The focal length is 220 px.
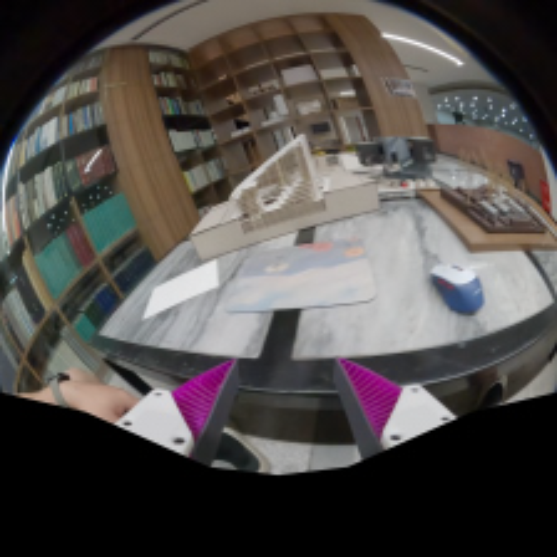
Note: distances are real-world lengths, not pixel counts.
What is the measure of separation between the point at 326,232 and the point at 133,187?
1564mm

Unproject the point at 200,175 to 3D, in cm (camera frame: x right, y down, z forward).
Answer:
(-87.9, -114.6, 212.6)

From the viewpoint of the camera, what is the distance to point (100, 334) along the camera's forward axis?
0.437 m

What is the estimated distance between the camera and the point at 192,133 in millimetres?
1983

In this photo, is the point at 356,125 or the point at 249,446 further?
the point at 356,125

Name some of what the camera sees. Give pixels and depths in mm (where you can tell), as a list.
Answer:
- blue mouse (458,289): 212 mm
- table (401,297): 281 mm
- white sheet (182,292): 482 mm
- pinkish mat (299,277): 396 mm
- mouse stand wooden racks (294,180)

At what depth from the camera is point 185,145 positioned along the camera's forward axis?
188.2 cm

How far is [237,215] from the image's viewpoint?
564mm

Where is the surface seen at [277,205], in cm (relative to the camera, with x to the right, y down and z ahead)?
(-0.5, -20.1, 57.9)

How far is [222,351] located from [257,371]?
0.070 metres

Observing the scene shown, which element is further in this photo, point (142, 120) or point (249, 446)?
point (142, 120)

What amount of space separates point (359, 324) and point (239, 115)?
3679 mm

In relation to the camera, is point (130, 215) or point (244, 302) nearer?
point (244, 302)

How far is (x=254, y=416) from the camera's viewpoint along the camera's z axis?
616 mm

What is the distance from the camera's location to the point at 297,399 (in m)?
0.220

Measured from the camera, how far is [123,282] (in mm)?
1175

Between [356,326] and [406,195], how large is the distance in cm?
61.1

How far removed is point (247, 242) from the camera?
591 mm
